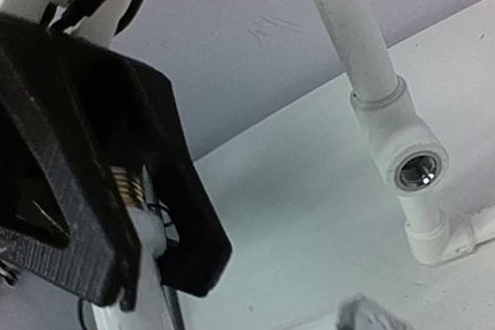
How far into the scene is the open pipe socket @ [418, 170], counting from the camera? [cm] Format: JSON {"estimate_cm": 22.5}
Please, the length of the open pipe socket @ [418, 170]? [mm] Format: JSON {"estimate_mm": 28}
